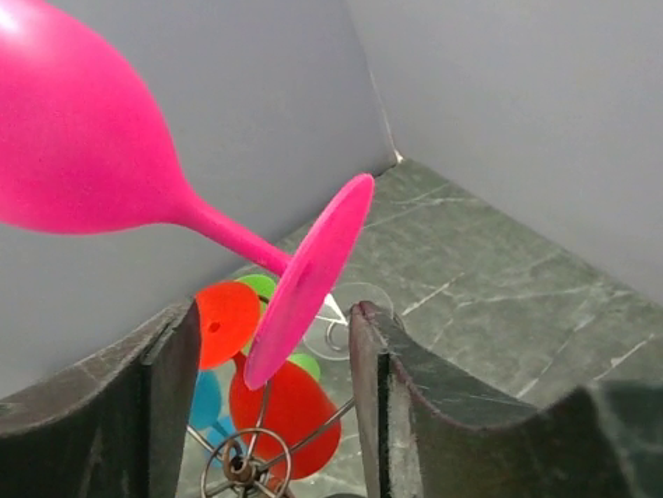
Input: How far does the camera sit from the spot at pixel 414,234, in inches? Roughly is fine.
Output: 34 inches
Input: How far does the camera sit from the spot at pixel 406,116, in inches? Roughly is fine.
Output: 36 inches
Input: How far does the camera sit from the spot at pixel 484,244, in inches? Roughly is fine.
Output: 32 inches
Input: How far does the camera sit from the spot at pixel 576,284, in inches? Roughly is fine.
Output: 28 inches
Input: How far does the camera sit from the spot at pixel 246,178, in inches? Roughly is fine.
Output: 35 inches
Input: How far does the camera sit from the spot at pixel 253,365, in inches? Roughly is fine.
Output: 6 inches
